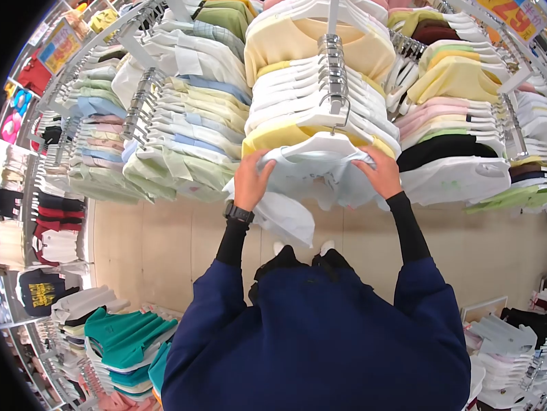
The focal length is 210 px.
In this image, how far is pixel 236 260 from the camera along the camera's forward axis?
42.6 cm

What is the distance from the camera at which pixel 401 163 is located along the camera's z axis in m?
0.594

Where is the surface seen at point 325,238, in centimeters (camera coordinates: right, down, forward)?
(36.7, 23.4, 145.4)

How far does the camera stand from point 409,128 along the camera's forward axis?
1.816ft

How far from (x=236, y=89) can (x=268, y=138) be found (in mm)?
255

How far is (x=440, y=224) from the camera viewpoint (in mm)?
1396

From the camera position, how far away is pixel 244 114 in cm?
68.0

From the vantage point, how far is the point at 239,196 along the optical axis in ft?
1.362

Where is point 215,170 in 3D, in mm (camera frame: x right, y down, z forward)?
(-155, -92, 541)

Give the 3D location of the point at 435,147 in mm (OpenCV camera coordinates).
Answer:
(482, -185, 477)

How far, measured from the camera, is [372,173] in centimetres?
39.9

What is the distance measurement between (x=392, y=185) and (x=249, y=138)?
36.4cm

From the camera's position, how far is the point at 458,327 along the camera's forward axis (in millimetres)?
200

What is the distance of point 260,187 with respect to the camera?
16.82 inches
